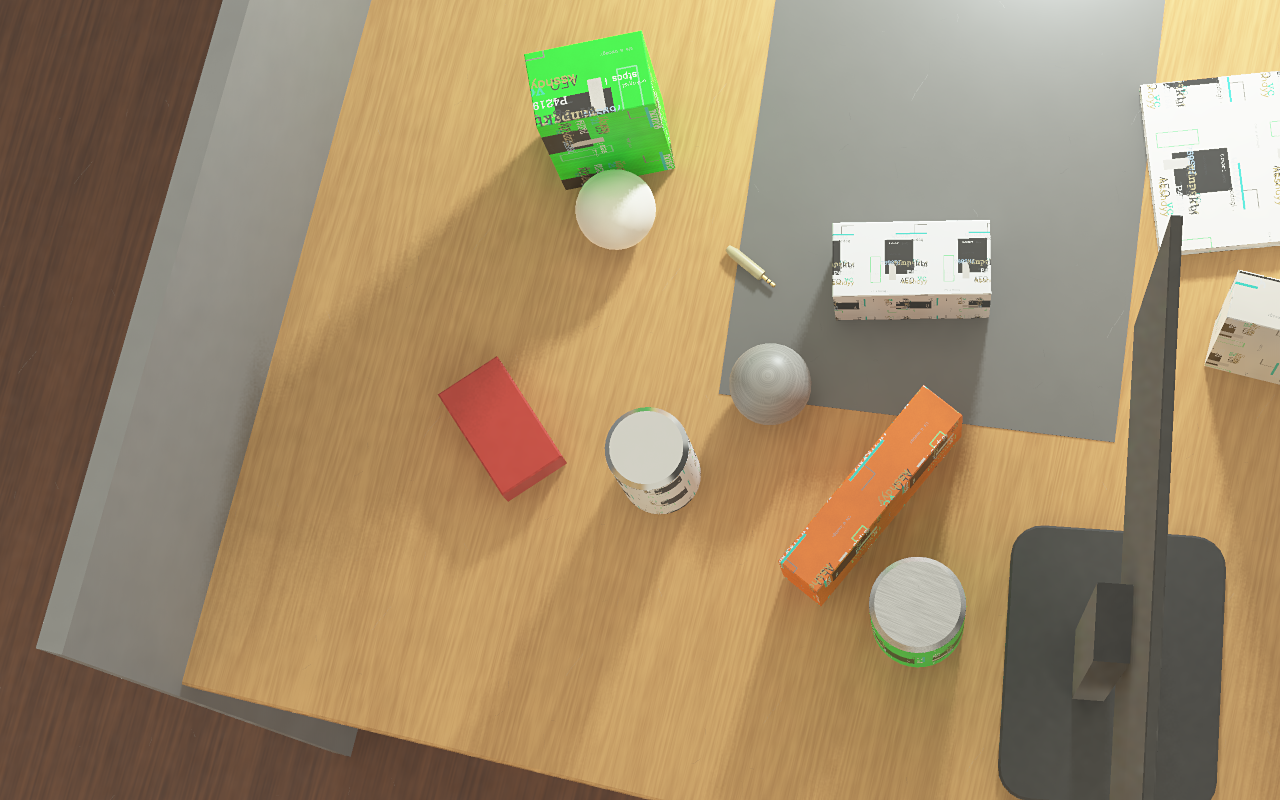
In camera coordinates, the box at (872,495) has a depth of two hundred five centimetres.
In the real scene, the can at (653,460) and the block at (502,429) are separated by seventeen centimetres, point to point.
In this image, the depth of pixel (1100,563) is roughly two hundred nine centimetres.
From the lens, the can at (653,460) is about two hundred four centimetres away.
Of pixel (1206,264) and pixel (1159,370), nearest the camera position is pixel (1159,370).
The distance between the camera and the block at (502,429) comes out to two hundred fifteen centimetres.
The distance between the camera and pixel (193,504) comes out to two hundred nine centimetres.
